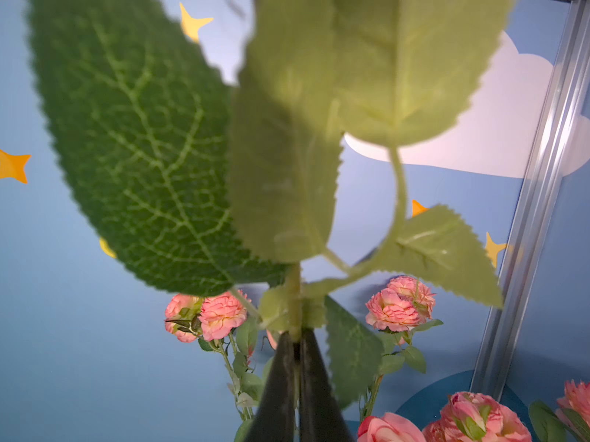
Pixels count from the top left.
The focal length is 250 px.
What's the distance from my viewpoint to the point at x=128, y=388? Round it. 48 centimeters
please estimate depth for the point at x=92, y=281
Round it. 42 centimeters
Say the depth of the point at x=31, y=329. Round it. 43 centimeters
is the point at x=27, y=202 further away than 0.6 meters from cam no
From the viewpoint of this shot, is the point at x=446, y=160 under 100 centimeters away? yes
